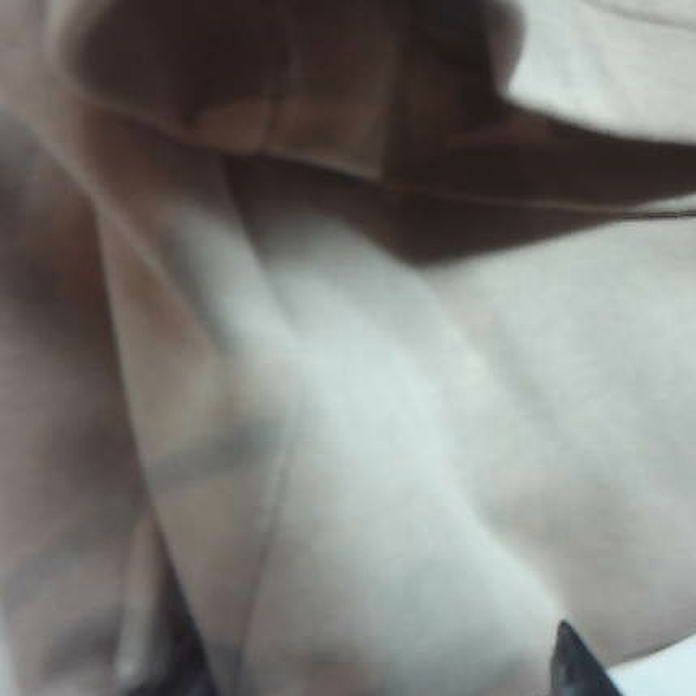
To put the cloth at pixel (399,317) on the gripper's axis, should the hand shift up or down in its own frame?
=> up
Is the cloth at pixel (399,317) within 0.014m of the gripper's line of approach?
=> No.
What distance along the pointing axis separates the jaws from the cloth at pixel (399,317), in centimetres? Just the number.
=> 4.1
